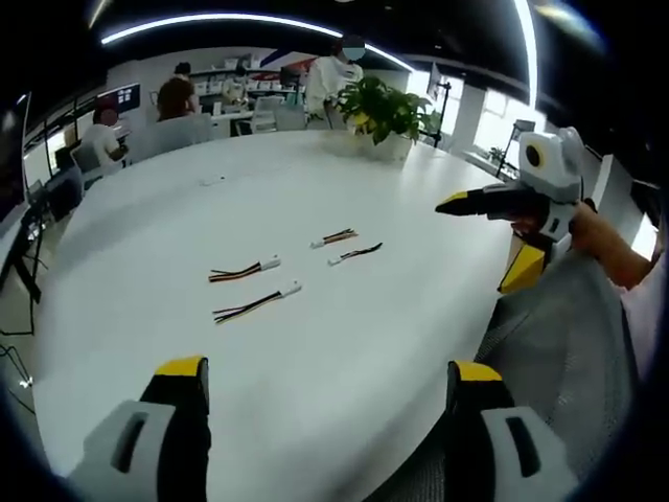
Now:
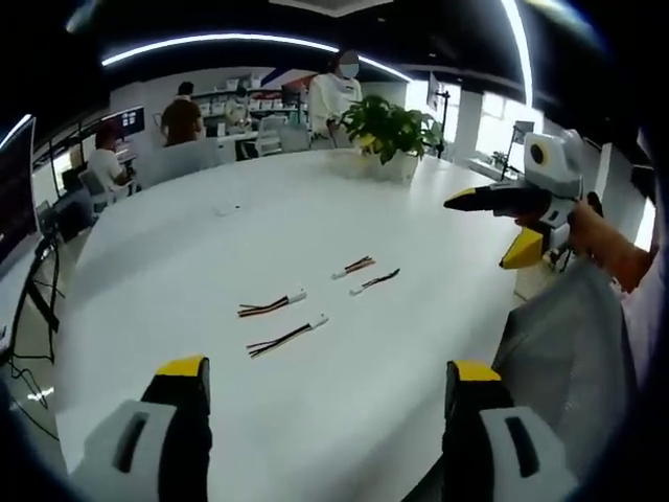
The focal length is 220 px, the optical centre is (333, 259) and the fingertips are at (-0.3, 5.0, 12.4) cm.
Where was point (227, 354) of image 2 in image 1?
[194, 320]
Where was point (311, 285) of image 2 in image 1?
[286, 252]
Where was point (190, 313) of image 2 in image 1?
[164, 279]
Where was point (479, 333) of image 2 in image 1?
[468, 320]
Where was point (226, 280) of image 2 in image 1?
[201, 247]
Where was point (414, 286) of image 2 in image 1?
[398, 263]
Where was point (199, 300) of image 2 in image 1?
[173, 267]
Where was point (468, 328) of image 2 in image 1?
[458, 315]
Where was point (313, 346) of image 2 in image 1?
[282, 315]
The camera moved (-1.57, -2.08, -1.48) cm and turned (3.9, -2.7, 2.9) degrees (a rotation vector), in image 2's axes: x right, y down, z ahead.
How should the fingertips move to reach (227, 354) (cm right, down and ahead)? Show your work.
In image 1: (194, 320)
Lens distortion: too large to triangulate
Depth by eye: about 20.4 cm
Right of the camera: about -11.6 cm
Down from the camera: about 10.3 cm
From the fingertips = (right, down, depth) - fingertips = (-11.6, 10.3, 20.4) - (-0.3, 5.0, 12.4) = (-11.3, 5.3, 8.0) cm
Would the fingertips close on that exact spot? no
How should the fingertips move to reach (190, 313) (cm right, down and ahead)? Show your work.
In image 1: (164, 279)
Lens distortion: too large to triangulate
Depth by eye: about 24.0 cm
Right of the camera: about -18.9 cm
Down from the camera: about 7.2 cm
From the fingertips = (right, down, depth) - fingertips = (-18.9, 7.2, 24.0) - (-0.3, 5.0, 12.4) = (-18.6, 2.2, 11.6) cm
Would the fingertips close on that exact spot? no
